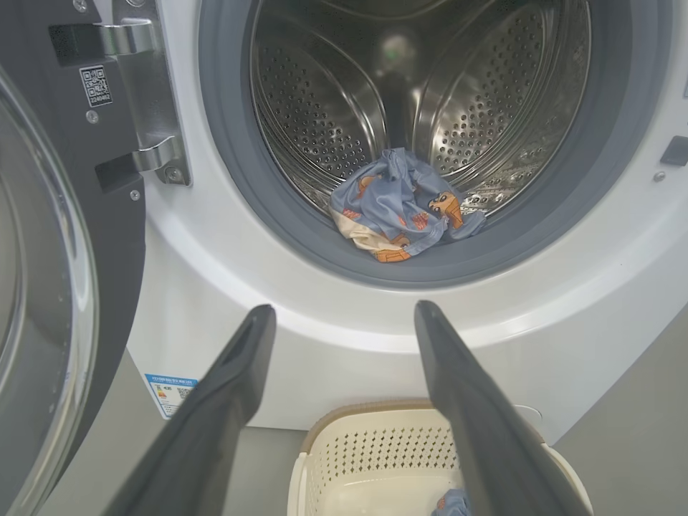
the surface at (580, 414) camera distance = 0.45m
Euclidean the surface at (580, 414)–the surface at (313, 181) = 0.45m
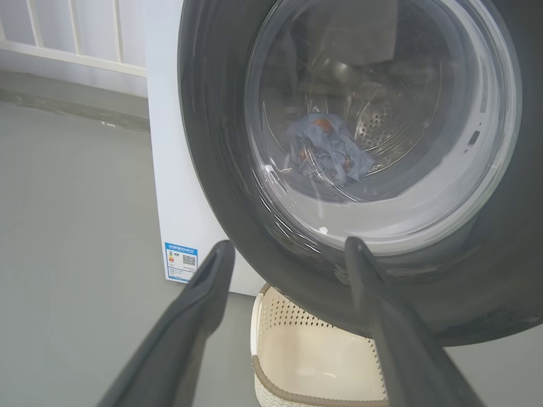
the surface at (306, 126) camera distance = 0.46m
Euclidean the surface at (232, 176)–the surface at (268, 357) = 0.36m
